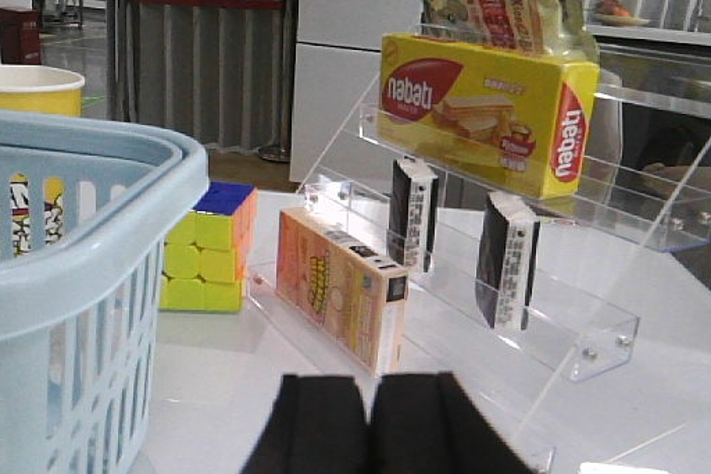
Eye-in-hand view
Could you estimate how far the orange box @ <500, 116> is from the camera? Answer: About 47.9cm
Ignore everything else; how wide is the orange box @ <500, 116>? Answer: About 9.2cm
